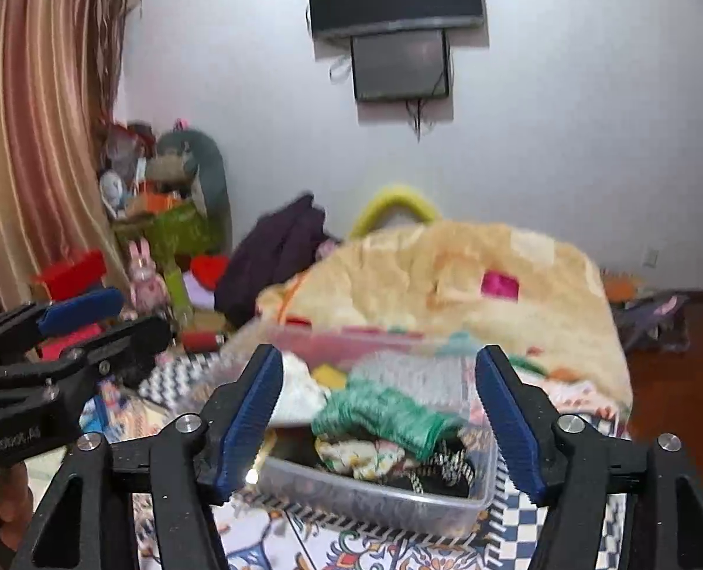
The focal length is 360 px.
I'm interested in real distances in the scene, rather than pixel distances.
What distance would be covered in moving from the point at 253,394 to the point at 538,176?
62.16 inches

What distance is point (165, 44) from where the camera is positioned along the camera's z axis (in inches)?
59.74

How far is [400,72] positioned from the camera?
1.259m

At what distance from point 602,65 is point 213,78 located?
1845 mm

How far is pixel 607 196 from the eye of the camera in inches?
50.44

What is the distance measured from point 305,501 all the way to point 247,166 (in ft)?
5.690

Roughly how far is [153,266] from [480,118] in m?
1.371

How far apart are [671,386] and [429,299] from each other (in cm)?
110.7

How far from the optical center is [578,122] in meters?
1.183

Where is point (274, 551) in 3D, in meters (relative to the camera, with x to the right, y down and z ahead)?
(-0.063, 0.209, 0.222)

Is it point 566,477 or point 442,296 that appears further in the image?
point 442,296

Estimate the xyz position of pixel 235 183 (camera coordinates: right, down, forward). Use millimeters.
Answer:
(-616, -524, 1790)

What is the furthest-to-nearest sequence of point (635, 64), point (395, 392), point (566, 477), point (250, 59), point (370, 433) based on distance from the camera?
point (250, 59)
point (635, 64)
point (395, 392)
point (370, 433)
point (566, 477)

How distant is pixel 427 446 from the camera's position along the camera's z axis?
0.748ft

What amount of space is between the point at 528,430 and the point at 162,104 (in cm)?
224.3

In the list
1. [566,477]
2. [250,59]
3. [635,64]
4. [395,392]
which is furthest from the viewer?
[250,59]

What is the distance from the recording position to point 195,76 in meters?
1.568

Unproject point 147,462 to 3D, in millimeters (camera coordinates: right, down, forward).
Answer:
(-50, 44, 71)

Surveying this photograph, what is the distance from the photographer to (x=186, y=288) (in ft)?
3.617

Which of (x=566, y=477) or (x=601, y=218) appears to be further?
(x=601, y=218)

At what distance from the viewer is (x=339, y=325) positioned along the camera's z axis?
0.731 metres

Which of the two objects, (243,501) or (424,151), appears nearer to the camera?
(243,501)

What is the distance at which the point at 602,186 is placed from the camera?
1270mm
